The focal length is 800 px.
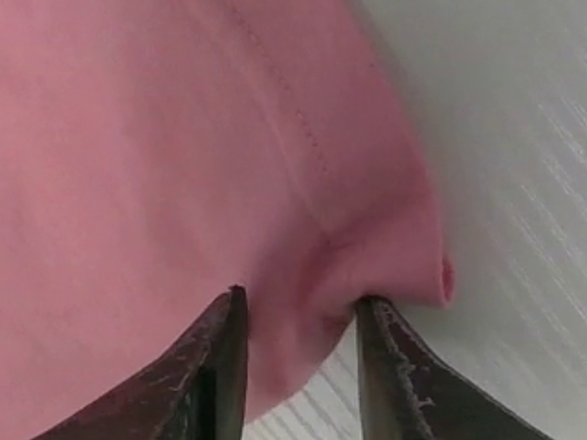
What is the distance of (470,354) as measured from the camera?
14.6 cm

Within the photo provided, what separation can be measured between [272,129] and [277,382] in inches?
2.01

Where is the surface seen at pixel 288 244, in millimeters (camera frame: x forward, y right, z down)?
(149, -1, 5)

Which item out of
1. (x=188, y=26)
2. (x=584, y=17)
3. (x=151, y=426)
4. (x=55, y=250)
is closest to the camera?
(x=151, y=426)

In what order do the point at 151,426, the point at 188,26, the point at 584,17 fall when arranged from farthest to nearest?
the point at 188,26, the point at 584,17, the point at 151,426

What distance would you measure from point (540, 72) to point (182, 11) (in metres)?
0.064

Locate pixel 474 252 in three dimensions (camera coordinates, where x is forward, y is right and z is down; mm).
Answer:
(140, 32, 6)

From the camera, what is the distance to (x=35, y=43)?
6.08 inches

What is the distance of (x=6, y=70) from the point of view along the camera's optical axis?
15.8cm

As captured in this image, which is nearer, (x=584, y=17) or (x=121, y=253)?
(x=584, y=17)

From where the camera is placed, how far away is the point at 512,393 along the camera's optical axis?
14.5 cm

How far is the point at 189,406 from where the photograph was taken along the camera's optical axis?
9.2cm

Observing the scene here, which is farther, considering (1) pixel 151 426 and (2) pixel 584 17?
(2) pixel 584 17

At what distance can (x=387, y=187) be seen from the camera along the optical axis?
5.51 inches

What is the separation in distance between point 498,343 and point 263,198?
5.0cm

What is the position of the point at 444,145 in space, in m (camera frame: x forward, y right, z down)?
(0.136, 0.026, -0.013)

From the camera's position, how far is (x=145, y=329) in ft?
0.542

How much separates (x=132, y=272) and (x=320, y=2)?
6.6cm

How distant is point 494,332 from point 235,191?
5.4cm

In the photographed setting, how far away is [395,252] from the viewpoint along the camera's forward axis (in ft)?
0.465

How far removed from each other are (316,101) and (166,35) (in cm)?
3.1

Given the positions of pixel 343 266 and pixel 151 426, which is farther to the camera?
pixel 343 266

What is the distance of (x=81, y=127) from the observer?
156 mm
